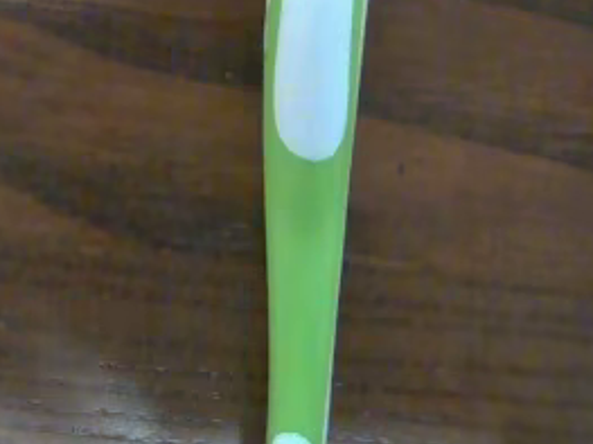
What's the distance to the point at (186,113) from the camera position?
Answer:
~8.4 centimeters.
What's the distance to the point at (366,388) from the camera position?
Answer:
~9.4 centimeters.
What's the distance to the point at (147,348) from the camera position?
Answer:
~8.8 centimeters.
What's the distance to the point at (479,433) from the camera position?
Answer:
~9.8 centimeters.
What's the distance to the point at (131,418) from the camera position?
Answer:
~9.0 centimeters.
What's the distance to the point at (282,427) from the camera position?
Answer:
~8.7 centimeters.
